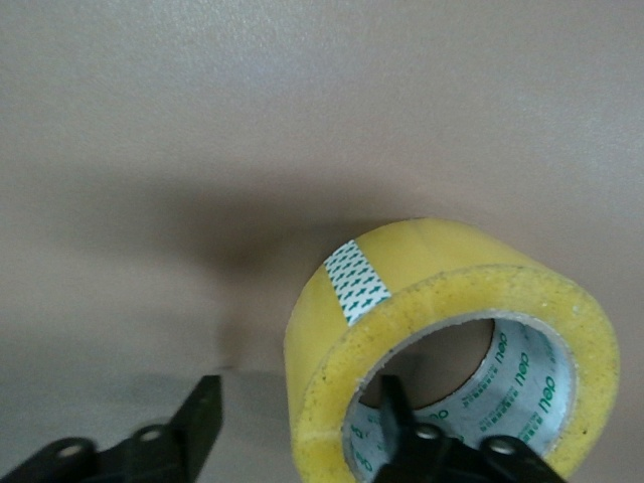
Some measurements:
The side of the gripper that the tape near (442, 292) is on is the right.
Aligning the fingers with the tape near (442, 292), as seen in the wrist camera, takes a vertical move of 5.4 cm up.
Measured from the camera, the tape near (442, 292) is 10.8 cm away.
